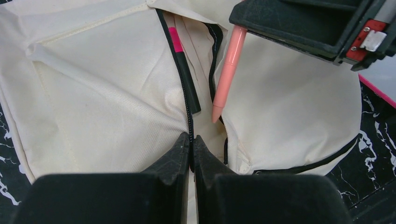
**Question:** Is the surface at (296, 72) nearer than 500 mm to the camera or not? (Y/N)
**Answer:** Y

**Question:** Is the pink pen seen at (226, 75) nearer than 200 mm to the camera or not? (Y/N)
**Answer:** Y

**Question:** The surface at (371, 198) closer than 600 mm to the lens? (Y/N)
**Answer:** Y

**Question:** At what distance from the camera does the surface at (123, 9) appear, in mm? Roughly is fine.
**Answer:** 218

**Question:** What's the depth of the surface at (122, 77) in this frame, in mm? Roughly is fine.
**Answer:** 204

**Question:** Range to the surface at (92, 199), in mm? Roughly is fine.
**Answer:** 31

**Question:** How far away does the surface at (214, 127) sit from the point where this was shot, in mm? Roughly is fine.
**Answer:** 234

